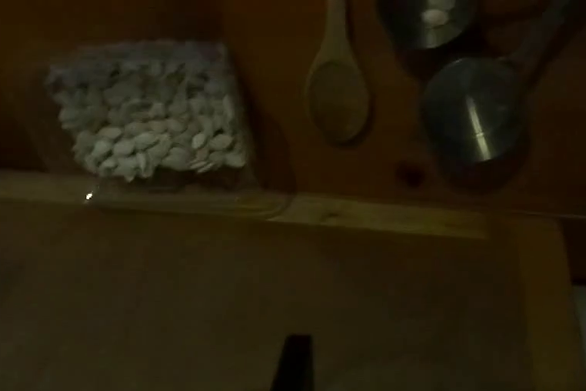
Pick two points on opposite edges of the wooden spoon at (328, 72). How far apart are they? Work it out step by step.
Real size ≈ 4.4 cm
Edges: (308, 75), (360, 69)
Apparent size = √((360 - 308)² + (75 - 69)²) = 52 px
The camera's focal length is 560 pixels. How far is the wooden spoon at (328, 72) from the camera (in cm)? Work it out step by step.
Depth = focal length × real size / apparent size = 560 × 4.4 / 52 = 47.4 cm
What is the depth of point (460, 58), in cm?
42.1
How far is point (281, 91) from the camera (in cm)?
48.4
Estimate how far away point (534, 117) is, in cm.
47.4
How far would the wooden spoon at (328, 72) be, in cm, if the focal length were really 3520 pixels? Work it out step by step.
Depth = focal length × real size / apparent size = 3520 × 4.4 / 52 = 297.8 cm
